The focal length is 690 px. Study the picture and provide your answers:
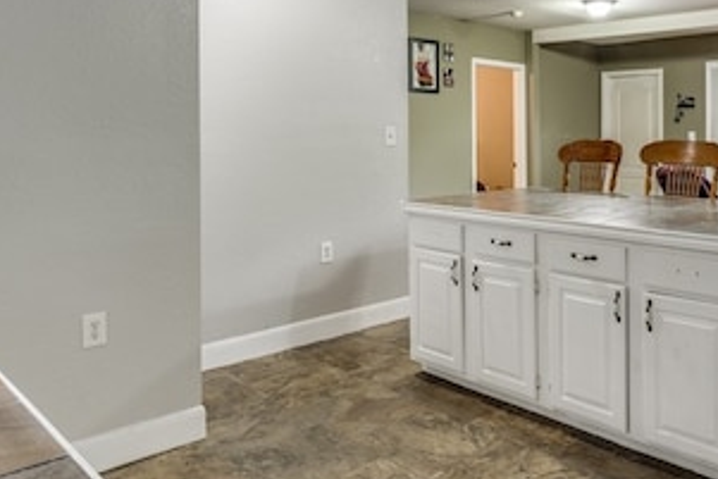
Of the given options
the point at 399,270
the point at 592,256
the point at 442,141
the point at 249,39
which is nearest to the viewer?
the point at 592,256

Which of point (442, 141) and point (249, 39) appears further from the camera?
point (442, 141)

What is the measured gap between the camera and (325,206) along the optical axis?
167 inches

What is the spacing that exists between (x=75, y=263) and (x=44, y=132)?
48cm

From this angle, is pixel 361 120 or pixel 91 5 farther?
pixel 361 120

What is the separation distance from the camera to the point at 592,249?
103 inches

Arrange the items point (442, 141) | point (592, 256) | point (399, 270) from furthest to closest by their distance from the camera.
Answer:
point (442, 141), point (399, 270), point (592, 256)

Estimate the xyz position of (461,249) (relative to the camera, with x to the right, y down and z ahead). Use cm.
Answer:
(49, 4, 319)

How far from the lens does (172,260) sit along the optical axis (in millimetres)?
2954

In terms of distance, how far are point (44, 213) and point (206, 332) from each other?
56.1 inches

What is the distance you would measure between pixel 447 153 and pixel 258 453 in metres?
3.71

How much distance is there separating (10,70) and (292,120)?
1.72m

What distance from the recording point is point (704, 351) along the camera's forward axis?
228 centimetres

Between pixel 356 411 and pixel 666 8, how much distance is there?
466cm

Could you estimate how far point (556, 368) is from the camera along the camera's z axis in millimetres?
2825

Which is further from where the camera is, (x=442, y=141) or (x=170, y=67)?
(x=442, y=141)

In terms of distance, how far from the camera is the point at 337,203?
429 centimetres

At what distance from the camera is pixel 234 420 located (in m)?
3.25

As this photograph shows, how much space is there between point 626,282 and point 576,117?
17.7ft

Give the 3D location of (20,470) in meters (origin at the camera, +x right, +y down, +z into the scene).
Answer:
(-0.39, 0.26, 0.94)

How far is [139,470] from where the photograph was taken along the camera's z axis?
113 inches

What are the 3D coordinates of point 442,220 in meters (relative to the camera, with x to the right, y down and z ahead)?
(0.41, -0.10, 3.29)

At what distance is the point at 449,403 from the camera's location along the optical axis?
3258 millimetres
